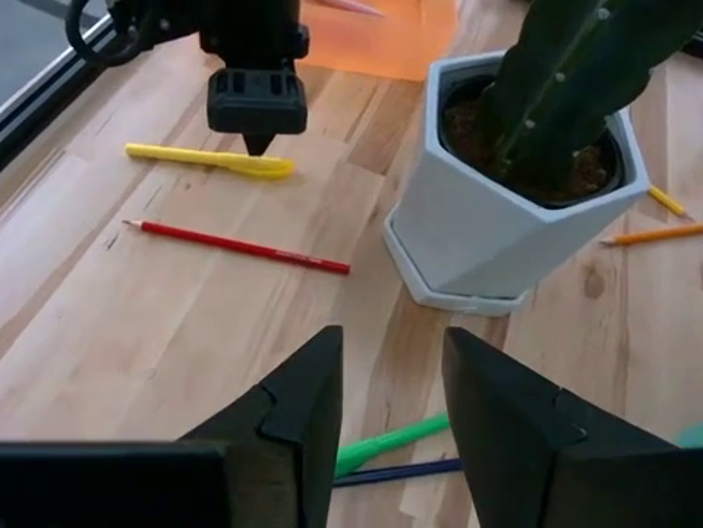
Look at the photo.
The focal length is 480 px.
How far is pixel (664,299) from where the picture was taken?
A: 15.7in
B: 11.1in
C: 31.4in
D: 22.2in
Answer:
A
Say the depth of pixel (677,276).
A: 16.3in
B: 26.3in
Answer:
A
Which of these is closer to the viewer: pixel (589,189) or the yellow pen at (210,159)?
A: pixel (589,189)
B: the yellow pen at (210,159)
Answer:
A
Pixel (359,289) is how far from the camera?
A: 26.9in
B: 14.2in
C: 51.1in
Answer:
B
